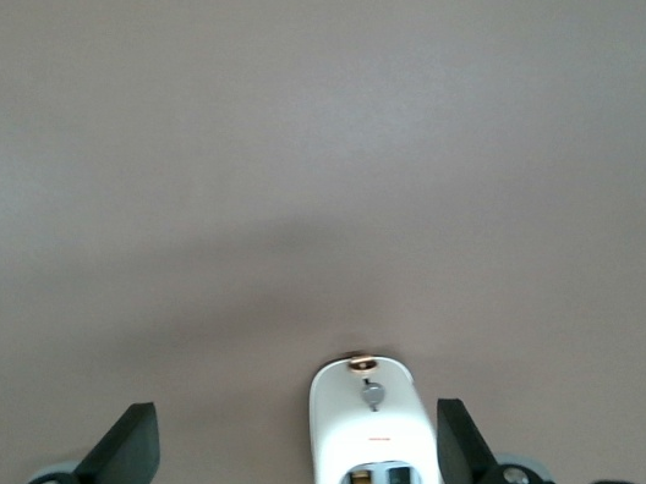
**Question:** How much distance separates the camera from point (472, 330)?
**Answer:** 0.635 meters

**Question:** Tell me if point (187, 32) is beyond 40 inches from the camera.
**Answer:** no

